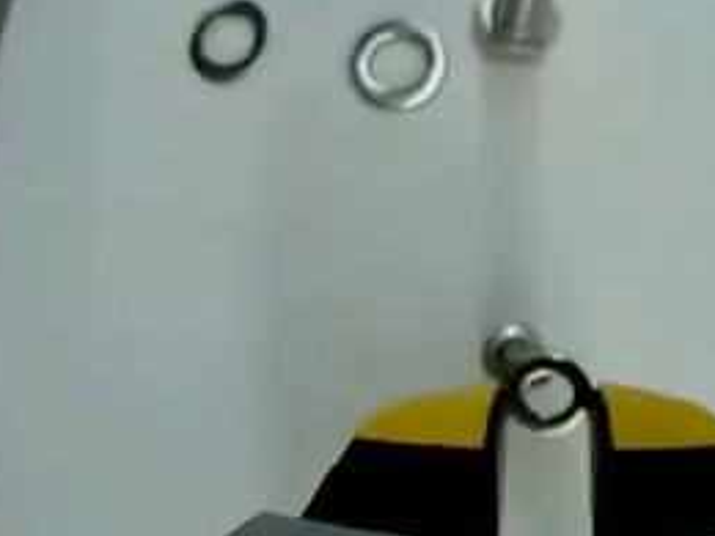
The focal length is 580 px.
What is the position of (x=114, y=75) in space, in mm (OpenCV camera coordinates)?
(-107, -72, 223)

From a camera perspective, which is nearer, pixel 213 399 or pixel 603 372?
pixel 603 372

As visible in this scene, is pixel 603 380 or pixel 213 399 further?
pixel 213 399

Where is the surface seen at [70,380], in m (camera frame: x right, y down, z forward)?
(-0.119, 0.051, 0.215)

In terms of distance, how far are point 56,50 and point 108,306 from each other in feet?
0.381

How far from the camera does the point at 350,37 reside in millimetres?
208

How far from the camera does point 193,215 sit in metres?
0.212

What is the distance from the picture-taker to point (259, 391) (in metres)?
0.202

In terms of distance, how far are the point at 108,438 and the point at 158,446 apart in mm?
23

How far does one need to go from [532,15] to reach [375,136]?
6.9cm

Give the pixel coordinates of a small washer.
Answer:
[551, 399]

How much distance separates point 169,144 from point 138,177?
1.8cm

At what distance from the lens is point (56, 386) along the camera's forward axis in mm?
216

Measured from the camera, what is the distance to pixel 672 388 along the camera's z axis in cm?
18.0

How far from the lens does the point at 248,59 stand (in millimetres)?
212

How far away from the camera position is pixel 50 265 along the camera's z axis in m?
0.221

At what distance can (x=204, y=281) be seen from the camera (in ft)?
0.685
